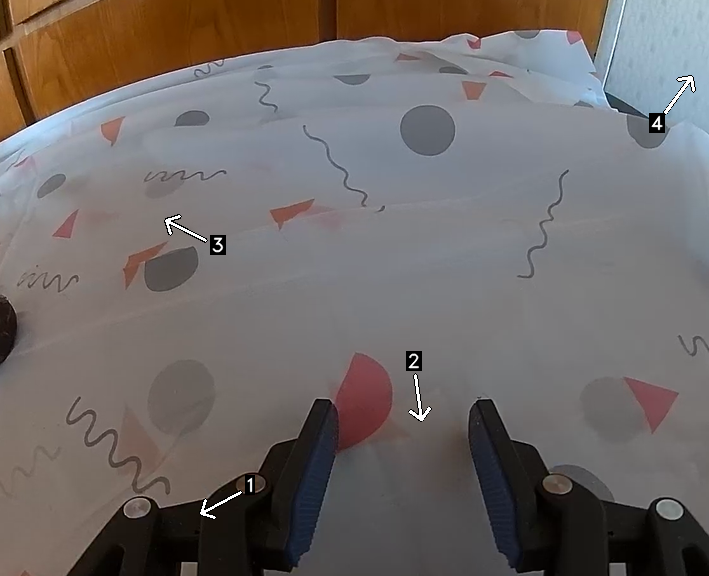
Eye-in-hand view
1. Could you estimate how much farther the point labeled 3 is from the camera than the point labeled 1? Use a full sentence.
Relative to the point labeled 1, the point labeled 3 is further back by 13.8 centimeters.
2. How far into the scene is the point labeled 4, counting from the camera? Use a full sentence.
The camera sees the point labeled 4 at a depth of 28.2 centimeters.
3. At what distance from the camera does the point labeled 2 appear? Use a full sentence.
The z-distance from the camera to the point labeled 2 is 12.3 centimeters.
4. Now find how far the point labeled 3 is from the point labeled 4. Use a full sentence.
The direct distance between the point labeled 4 and the point labeled 3 works out to 54.8 centimeters.
